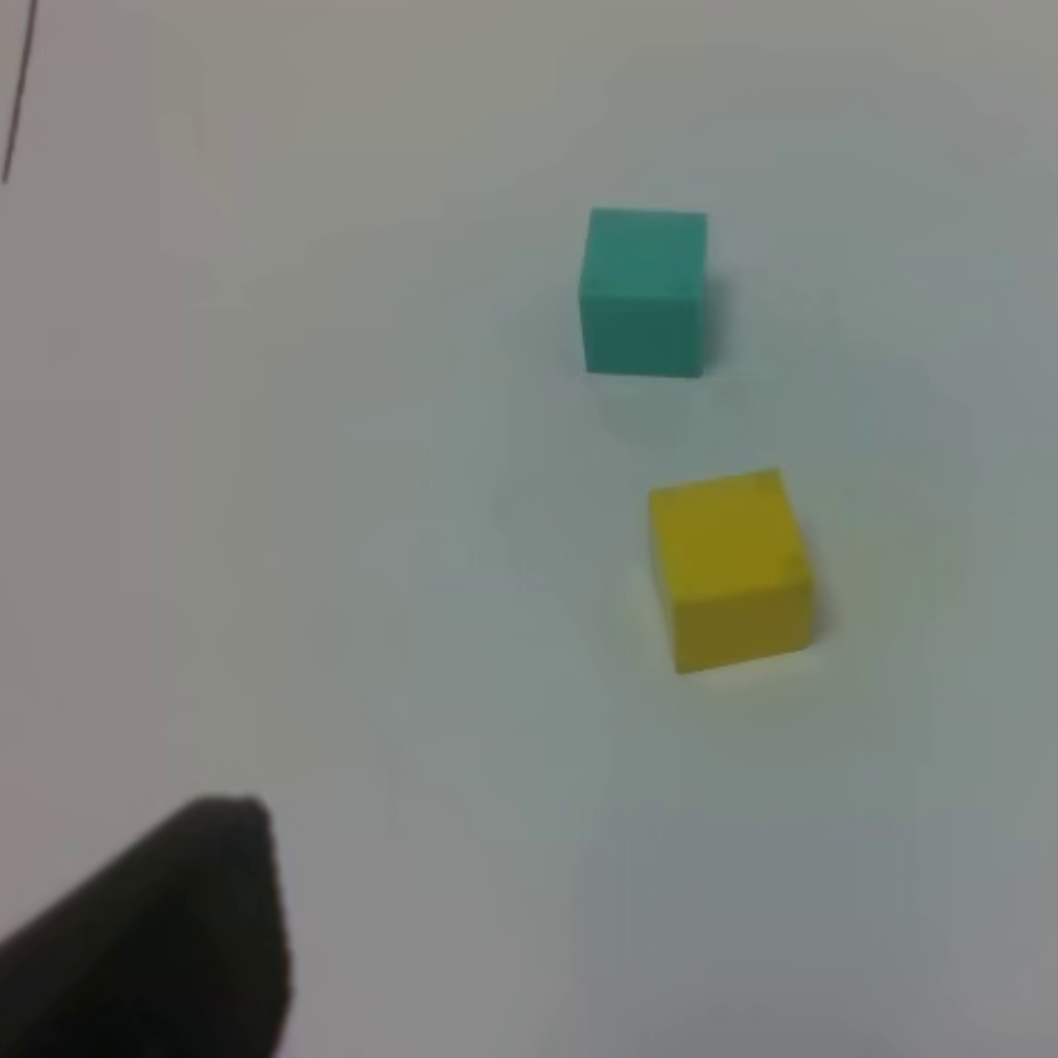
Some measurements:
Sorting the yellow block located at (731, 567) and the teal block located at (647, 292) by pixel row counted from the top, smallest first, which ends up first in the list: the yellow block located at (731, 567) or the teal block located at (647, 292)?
the teal block
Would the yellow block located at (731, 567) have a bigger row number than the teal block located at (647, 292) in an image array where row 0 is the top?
yes
